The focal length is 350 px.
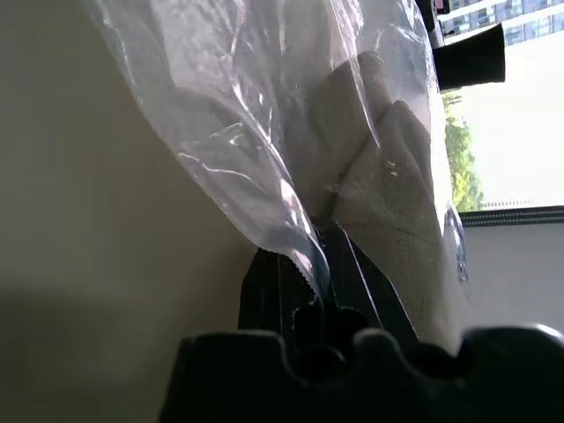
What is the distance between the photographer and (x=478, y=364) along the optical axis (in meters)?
0.05

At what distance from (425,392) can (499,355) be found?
0.01 m

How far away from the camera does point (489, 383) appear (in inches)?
1.87

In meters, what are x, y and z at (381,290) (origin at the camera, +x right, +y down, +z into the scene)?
(0.021, 0.016, 0.070)

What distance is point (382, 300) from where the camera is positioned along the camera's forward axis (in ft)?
0.22

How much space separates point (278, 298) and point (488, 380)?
3.7 cm

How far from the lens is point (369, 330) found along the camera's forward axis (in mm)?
60

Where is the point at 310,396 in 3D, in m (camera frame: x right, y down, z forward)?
(0.004, 0.026, 0.048)

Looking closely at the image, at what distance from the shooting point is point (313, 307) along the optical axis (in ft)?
0.22

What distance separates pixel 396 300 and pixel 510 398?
0.03 metres

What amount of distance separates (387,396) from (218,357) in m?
0.03

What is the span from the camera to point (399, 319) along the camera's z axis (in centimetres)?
6.6

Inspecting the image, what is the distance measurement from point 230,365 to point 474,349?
0.04m

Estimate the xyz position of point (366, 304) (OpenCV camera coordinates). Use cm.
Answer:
(1.7, 1.8, 6.7)

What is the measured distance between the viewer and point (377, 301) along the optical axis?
0.07 m

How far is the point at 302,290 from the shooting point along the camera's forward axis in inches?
2.76

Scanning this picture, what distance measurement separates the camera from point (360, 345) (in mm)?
56
